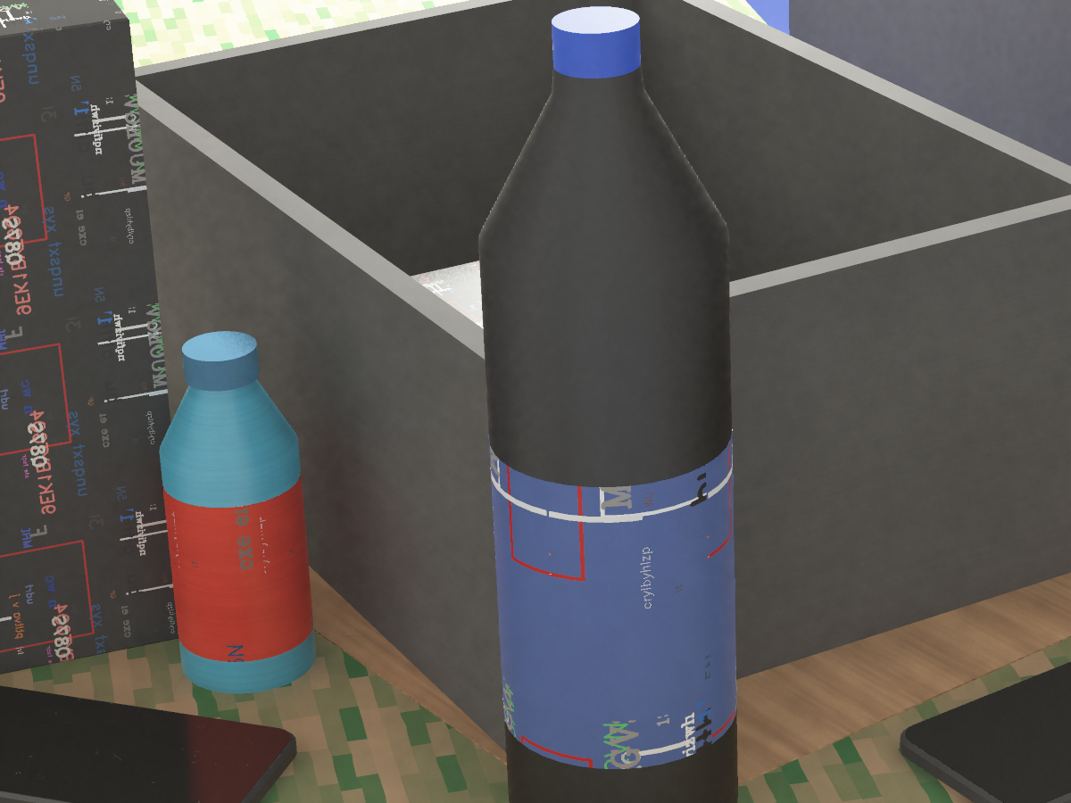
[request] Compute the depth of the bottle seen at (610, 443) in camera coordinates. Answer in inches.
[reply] 41.4
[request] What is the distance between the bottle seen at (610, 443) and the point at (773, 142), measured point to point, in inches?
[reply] 17.7
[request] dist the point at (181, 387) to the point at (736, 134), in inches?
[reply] 11.8
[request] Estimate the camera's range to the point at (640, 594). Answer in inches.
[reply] 42.5
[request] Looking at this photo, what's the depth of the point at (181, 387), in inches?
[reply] 57.0
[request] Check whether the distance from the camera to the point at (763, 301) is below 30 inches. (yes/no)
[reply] No
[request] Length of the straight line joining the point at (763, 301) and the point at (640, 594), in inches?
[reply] 6.1
